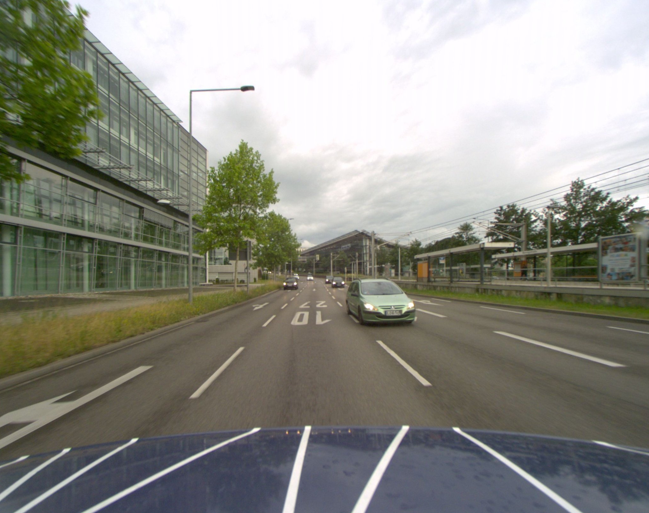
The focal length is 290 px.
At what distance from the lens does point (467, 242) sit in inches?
2311

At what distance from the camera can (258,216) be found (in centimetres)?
2300

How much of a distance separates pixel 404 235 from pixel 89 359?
127 feet

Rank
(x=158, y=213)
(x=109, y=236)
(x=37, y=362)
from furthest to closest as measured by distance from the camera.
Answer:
(x=158, y=213) > (x=109, y=236) > (x=37, y=362)

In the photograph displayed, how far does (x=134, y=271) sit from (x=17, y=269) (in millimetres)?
10419

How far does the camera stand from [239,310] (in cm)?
1545

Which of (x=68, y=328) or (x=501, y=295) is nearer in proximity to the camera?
(x=68, y=328)

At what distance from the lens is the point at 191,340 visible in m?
8.02

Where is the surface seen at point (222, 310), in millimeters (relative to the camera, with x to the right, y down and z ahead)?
(-5495, 2906, 14891)

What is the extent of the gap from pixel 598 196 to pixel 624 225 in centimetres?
424

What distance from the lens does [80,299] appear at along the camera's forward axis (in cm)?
1582

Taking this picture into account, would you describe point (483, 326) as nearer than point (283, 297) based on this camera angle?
Yes

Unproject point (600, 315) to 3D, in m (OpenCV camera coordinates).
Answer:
(9.71, 2.11, 10.66)

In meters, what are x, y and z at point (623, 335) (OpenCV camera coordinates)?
(7.78, 2.09, 7.89)

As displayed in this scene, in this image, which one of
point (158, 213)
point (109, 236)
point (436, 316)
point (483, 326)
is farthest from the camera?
point (158, 213)

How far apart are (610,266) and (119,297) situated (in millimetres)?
25316

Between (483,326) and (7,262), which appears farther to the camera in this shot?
(7,262)

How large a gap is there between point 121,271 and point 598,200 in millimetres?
51316

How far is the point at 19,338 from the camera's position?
6145 mm

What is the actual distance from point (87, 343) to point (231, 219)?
15300 millimetres

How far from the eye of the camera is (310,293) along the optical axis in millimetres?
30164

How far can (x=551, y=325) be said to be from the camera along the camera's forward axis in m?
9.31

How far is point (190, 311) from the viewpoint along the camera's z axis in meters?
12.1
